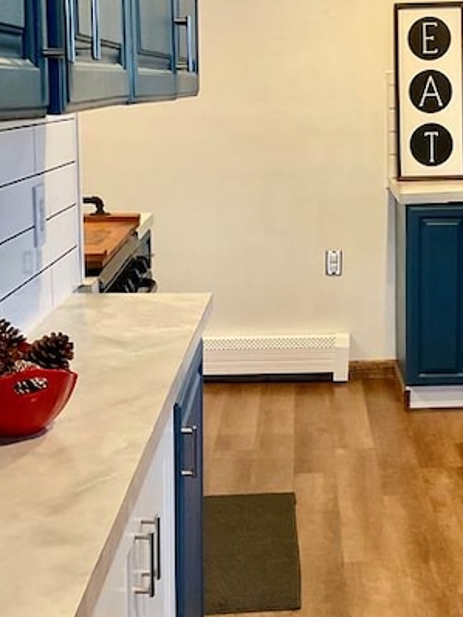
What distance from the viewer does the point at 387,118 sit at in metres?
4.83

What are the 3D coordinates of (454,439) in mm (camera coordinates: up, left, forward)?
(-507, -865, 4248)

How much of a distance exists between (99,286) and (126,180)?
2243 mm

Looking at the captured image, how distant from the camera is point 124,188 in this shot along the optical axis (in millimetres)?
5003

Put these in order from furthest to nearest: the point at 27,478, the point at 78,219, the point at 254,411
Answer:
1. the point at 254,411
2. the point at 78,219
3. the point at 27,478

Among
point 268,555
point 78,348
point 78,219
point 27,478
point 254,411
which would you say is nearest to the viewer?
point 27,478

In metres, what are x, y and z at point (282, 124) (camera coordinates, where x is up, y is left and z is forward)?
(0.83, -0.23, 4.90)

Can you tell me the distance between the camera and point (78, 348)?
6.63 feet

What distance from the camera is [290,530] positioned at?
3.48 meters

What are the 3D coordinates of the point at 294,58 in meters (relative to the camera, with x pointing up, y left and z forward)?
(1.11, -0.28, 4.83)

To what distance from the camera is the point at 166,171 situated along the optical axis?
4.98m

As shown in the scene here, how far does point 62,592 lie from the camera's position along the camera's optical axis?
42.9 inches

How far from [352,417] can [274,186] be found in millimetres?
1121

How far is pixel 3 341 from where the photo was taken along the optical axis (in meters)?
1.51

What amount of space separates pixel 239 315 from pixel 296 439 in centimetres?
91

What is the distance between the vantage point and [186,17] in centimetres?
251

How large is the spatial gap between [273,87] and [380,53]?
0.50 m

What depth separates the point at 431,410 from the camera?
459 cm

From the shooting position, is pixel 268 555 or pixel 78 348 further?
pixel 268 555

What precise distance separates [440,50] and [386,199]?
0.71 metres

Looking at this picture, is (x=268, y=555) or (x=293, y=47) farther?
(x=293, y=47)

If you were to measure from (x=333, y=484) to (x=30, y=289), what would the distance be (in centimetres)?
197

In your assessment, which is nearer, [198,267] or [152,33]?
[152,33]
